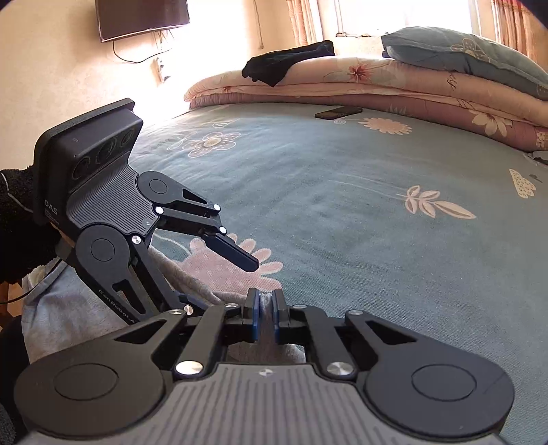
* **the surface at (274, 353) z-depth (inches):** 5.3
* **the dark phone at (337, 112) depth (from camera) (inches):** 27.6
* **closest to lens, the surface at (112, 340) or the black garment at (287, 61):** surface at (112, 340)
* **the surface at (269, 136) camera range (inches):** 23.1
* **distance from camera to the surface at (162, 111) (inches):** 63.8
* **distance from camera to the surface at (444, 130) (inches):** 21.7
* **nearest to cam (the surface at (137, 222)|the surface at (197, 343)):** surface at (197, 343)
